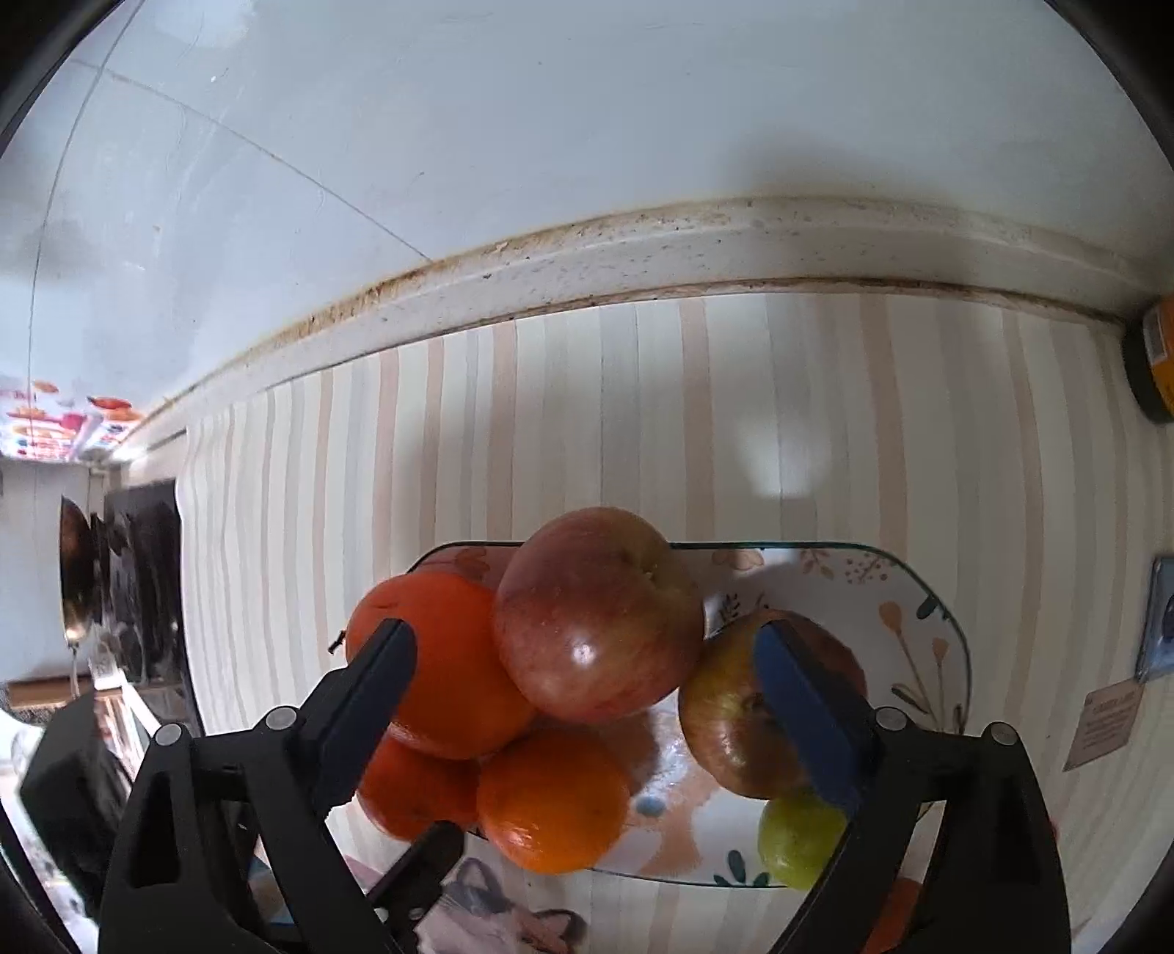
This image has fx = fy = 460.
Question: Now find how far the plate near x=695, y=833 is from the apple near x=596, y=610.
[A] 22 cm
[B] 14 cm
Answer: B

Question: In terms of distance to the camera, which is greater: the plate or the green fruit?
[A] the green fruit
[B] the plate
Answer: B

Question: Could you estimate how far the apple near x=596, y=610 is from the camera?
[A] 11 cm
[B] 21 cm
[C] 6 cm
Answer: A

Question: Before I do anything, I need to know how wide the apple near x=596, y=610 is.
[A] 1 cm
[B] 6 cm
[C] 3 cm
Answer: B

